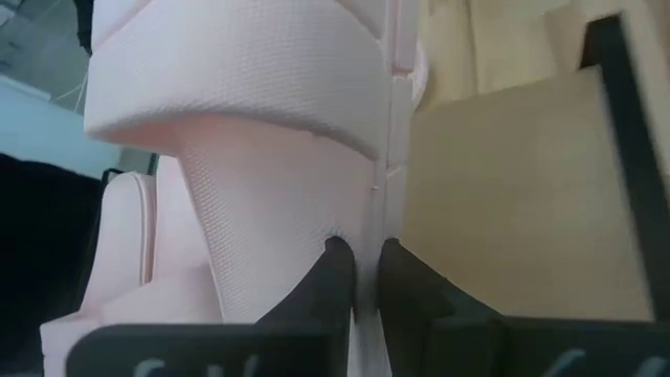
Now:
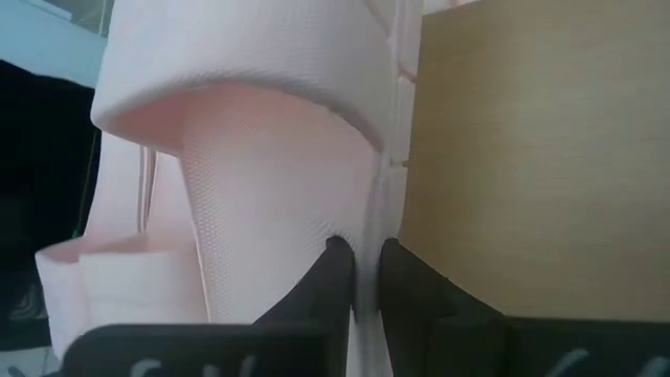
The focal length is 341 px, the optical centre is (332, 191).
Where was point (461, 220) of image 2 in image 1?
hidden
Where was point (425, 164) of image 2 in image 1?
hidden
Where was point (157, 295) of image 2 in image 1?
hidden
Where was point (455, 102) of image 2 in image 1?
hidden
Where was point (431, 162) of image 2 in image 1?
hidden
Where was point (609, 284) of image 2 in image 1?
hidden
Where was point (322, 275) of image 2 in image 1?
on the gripper
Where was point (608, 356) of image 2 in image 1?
on the gripper
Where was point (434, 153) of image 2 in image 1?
hidden
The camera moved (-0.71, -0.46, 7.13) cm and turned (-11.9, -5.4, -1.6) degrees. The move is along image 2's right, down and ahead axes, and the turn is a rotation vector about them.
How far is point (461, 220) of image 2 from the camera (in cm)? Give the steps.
Match in image 1: hidden, so can't triangulate
Depth by eye: about 27.5 cm
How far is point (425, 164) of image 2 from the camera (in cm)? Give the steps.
Match in image 1: hidden, so can't triangulate
Depth by eye: about 30.0 cm
